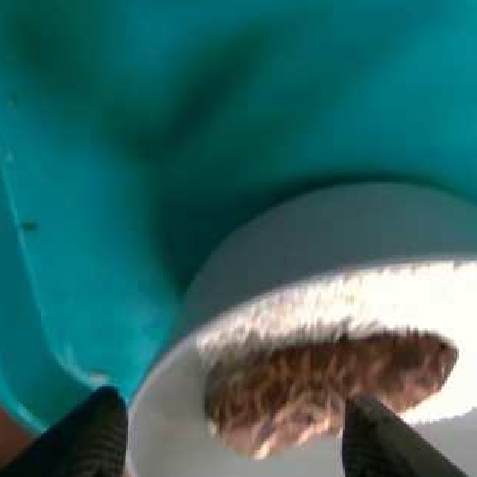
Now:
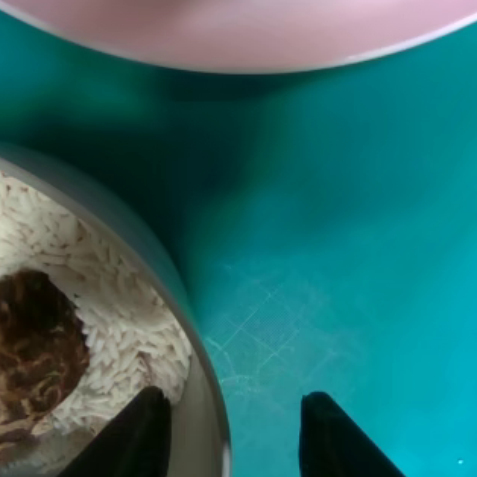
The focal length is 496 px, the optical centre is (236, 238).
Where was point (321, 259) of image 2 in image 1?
out of view
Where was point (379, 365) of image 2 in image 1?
out of view
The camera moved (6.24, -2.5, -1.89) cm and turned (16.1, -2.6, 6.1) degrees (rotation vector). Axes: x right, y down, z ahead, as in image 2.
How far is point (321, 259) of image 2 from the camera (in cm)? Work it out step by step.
In image 1: out of view, so can't triangulate
Depth by eye ≈ 12.8 cm
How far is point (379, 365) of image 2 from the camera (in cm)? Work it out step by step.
In image 1: out of view, so can't triangulate
Depth by eye ≈ 14.0 cm
